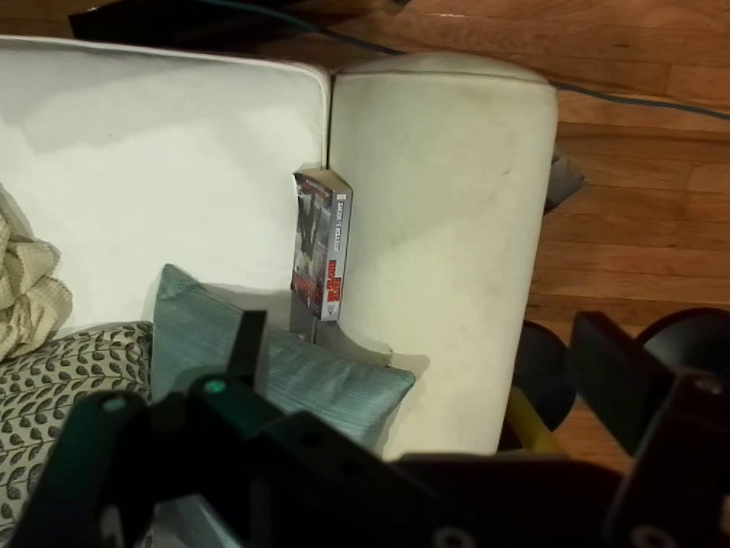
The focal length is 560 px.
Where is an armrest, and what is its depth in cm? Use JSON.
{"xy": [442, 227], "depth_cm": 58.5}
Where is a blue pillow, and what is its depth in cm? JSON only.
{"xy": [313, 372], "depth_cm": 62.5}
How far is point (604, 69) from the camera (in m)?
1.14
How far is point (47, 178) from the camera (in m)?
0.73
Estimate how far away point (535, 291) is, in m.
1.30
